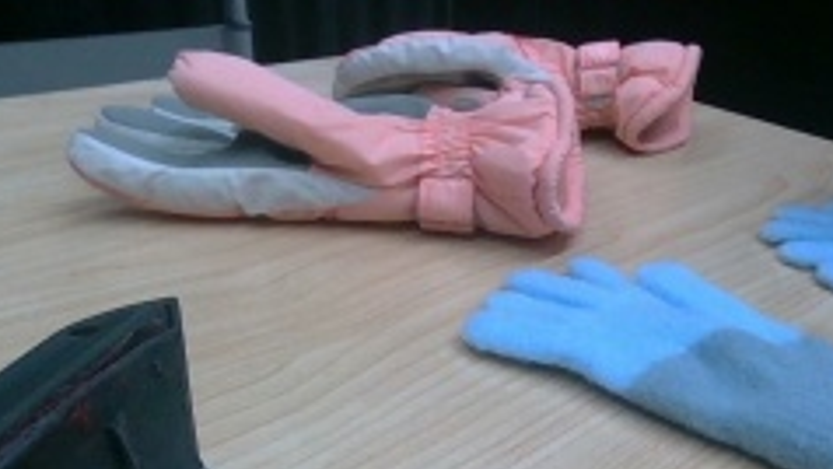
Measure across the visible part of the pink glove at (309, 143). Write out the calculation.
Real size: about 19.8 cm
Edge pixels: (71, 143), (579, 143)
Apparent size = 579 - 71 = 508 px
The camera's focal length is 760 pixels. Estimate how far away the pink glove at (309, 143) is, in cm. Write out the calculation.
Distance from the camera = focal length * real size / apparent size = 760 * 19.8 / 508 = 29.6 cm
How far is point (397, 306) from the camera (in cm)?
26.2
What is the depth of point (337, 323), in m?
0.251
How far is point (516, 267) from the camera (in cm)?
29.4
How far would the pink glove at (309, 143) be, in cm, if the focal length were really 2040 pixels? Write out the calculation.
Distance from the camera = focal length * real size / apparent size = 2040 * 19.8 / 508 = 79.5 cm
